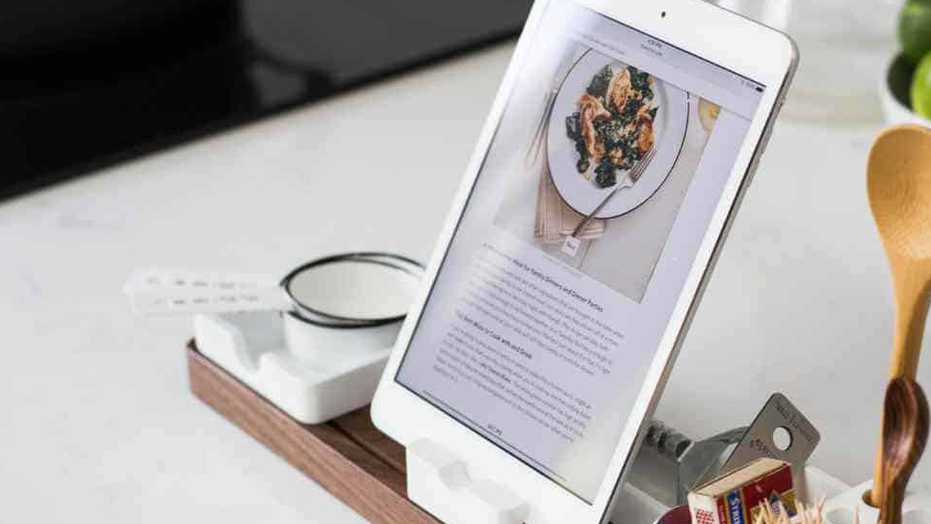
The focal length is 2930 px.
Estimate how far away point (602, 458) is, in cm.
108.3
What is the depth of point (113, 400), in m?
1.256
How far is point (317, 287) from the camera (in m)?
1.237
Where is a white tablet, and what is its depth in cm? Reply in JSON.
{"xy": [585, 239], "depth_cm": 110.7}
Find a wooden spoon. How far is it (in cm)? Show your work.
Position in the image: (918, 231)
Edge pixels: (876, 502), (925, 127)
Apparent size = sqrt((925 - 876)^2 + (502 - 127)^2) = 378 px
Real size ≈ 13.8 cm
Distance = focal length * real size / apparent size = 2930 * 13.8 / 378 = 107.0 cm
